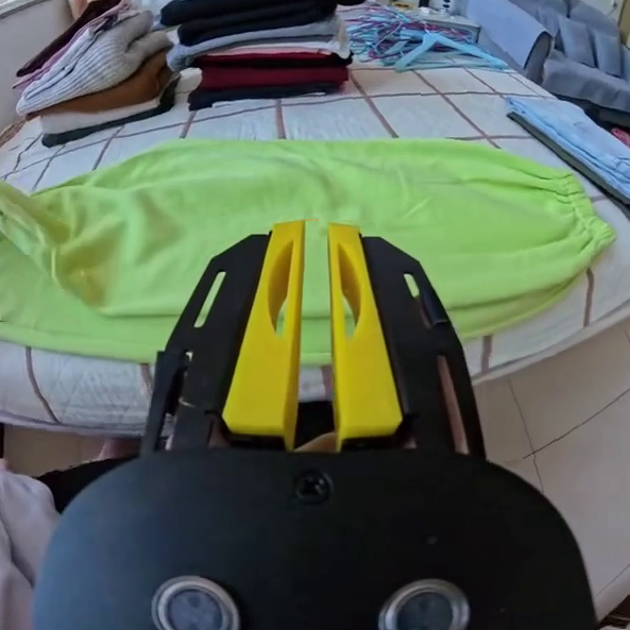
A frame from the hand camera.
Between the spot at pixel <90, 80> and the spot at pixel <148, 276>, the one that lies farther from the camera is the spot at pixel <90, 80>.
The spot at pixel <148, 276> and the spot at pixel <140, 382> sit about 5.1 inches from each other.
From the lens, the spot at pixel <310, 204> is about 14.7 inches away.
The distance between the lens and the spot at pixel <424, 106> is 20.8 inches.
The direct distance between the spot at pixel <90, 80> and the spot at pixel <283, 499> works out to 32.8 inches.
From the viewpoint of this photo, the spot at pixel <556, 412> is 32.8 inches away.
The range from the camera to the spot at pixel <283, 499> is 1.9 inches.
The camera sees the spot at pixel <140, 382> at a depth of 12.4 inches.
